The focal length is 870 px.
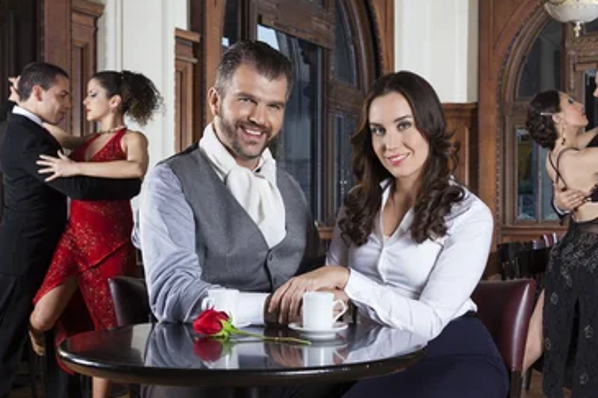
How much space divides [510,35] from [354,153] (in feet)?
27.7

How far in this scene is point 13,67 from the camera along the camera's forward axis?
5637 millimetres

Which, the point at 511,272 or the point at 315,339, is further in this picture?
the point at 511,272

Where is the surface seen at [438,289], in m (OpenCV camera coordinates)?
(0.33, 0.21, 2.04)

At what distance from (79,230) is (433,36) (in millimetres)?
7940

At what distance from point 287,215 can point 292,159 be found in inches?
250

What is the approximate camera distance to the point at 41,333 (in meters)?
3.61

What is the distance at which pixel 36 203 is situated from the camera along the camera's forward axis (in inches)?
139

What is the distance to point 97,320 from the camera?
3508 mm

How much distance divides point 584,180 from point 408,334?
1.91m

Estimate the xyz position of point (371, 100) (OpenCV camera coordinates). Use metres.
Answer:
(0.19, -0.26, 2.32)

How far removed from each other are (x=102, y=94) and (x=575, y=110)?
1954 millimetres

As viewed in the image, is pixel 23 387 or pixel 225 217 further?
pixel 23 387

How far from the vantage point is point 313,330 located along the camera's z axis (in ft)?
5.70

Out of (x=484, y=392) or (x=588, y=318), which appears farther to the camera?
(x=588, y=318)

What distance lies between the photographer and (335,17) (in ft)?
30.1

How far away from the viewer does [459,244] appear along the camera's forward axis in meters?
2.10

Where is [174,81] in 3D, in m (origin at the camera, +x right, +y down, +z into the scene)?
(-0.90, -0.86, 6.45)

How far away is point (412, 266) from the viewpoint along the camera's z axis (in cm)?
217

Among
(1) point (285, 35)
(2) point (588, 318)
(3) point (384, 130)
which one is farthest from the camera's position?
(1) point (285, 35)

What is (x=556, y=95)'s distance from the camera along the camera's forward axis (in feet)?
11.8

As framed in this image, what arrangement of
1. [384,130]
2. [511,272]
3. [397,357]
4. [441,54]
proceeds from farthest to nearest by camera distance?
[441,54]
[511,272]
[384,130]
[397,357]

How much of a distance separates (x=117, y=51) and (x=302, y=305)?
4.37 m
